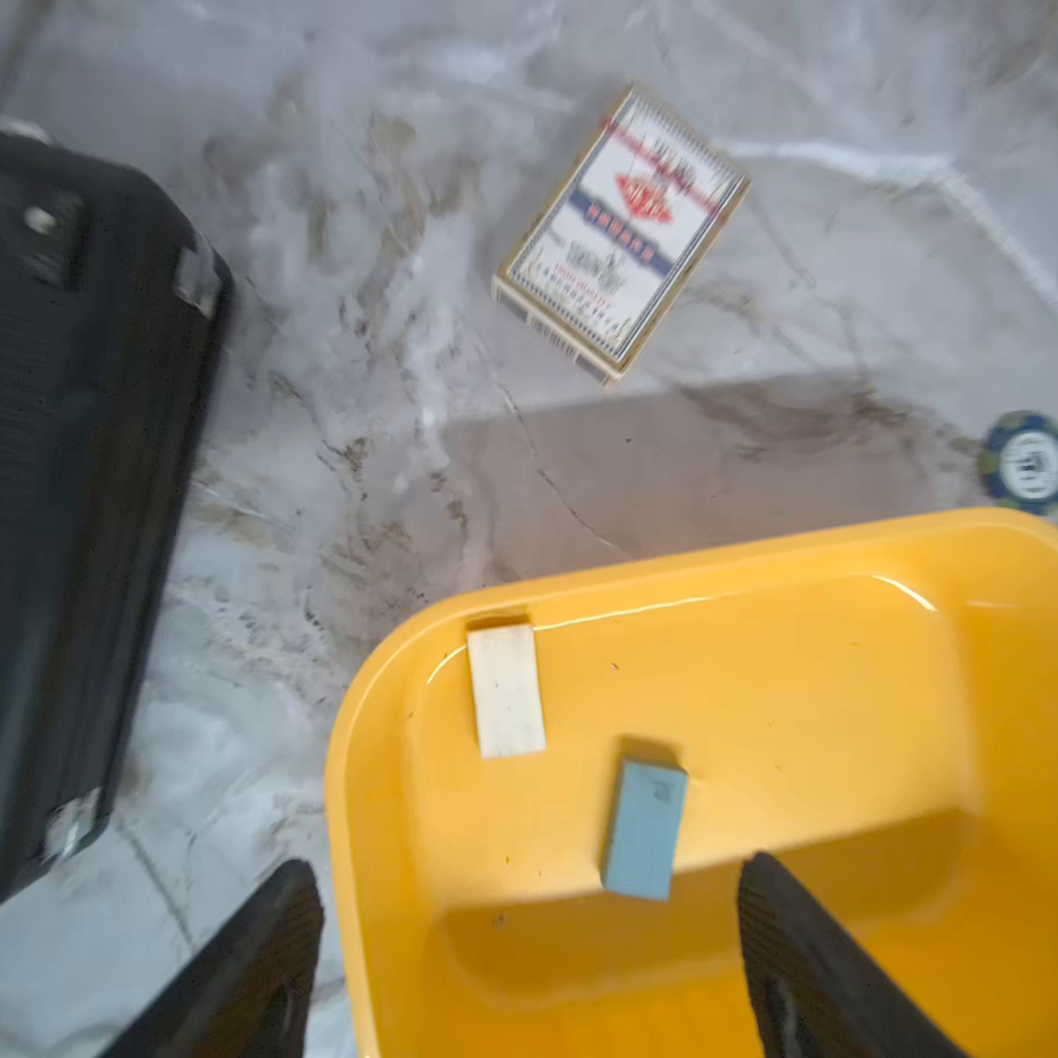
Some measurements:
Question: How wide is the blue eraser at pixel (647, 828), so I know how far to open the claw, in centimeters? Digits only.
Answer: 2.6

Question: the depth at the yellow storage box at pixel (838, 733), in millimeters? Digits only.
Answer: 232

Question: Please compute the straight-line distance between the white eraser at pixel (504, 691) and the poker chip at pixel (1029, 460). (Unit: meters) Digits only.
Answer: 0.229

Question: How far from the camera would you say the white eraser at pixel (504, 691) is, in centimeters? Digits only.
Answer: 21.6

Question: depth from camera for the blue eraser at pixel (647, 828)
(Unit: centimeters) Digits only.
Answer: 21.7

